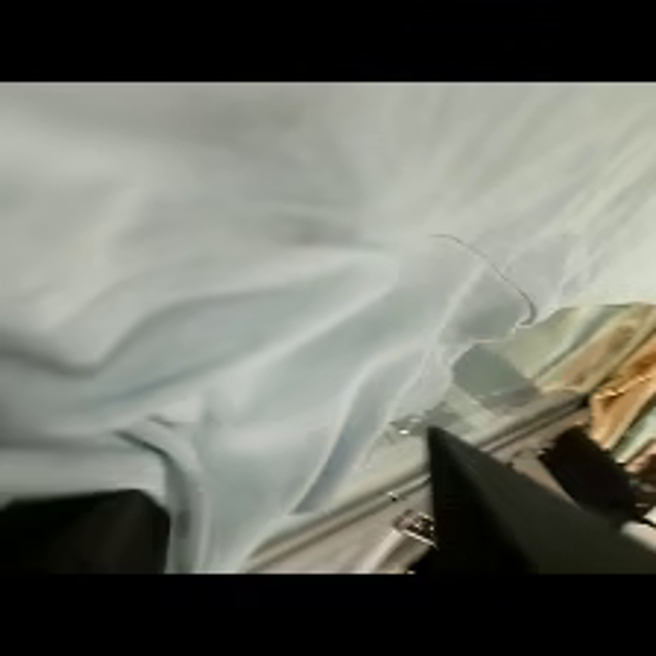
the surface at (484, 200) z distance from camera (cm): 20.5
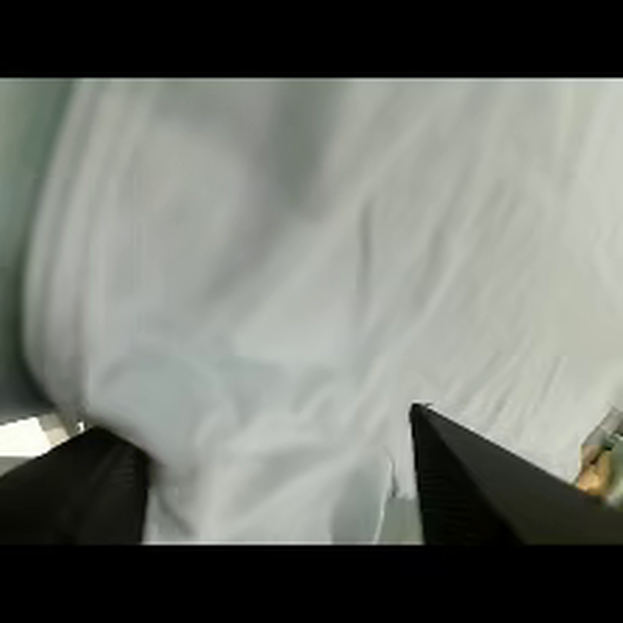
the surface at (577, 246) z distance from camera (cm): 32.1
